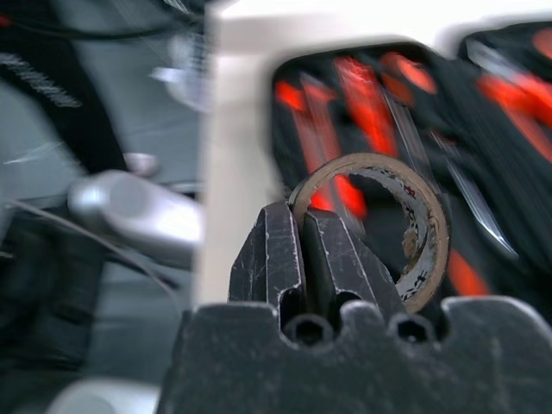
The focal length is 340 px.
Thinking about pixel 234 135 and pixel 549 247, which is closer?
pixel 549 247

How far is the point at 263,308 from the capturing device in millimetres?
55

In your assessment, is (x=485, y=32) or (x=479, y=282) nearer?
(x=479, y=282)

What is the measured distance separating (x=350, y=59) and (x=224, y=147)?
0.416 ft

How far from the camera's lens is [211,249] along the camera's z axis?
224 mm

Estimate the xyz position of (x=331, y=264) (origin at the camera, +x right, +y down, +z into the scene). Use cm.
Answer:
(1.1, 1.1, 6.6)

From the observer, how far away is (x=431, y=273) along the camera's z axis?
9.1 centimetres

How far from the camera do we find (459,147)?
0.733ft

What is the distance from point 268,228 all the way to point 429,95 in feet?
0.744

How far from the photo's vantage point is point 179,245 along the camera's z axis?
46.4 cm

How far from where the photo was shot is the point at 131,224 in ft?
1.489

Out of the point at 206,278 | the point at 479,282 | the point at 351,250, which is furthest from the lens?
the point at 206,278

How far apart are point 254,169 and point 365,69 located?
0.124 metres

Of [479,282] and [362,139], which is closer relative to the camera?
[479,282]

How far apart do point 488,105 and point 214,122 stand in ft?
0.669

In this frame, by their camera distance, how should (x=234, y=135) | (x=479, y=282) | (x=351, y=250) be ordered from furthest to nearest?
(x=234, y=135) > (x=479, y=282) > (x=351, y=250)

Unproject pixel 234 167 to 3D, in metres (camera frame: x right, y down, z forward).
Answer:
(-0.028, -0.028, 0.255)

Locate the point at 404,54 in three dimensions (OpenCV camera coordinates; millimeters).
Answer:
(108, -123, 275)

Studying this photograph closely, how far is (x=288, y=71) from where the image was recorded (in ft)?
0.900

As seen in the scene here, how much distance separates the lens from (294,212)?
0.091 metres

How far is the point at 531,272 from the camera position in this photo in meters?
0.180

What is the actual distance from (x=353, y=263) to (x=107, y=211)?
45.7 centimetres
